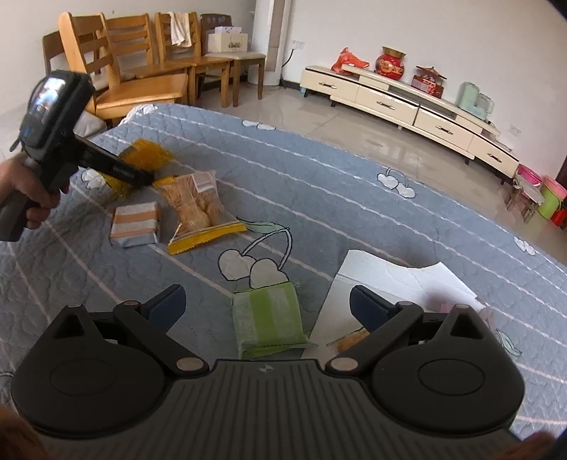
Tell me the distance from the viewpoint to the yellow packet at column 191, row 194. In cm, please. 26.1
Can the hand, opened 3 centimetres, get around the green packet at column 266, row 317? no
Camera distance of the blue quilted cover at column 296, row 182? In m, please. 0.340
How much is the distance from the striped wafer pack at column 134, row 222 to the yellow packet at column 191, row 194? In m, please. 0.065
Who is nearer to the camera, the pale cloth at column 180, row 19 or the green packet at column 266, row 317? green packet
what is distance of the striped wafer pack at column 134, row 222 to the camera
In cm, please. 23.0
